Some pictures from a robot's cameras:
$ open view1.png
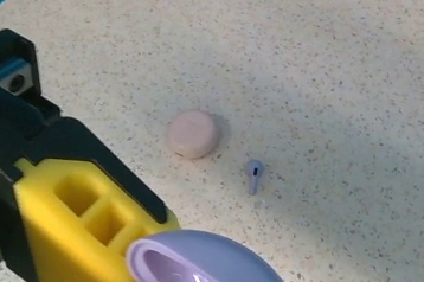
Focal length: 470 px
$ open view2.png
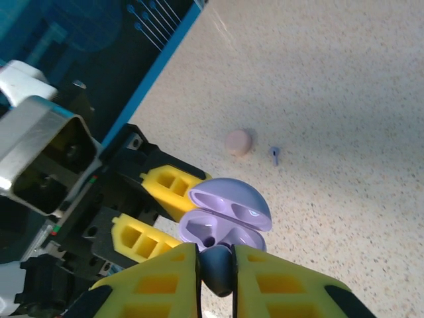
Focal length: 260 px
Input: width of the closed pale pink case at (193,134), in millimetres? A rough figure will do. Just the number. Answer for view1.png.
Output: 51
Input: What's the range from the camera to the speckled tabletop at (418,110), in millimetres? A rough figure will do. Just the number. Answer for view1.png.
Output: 430
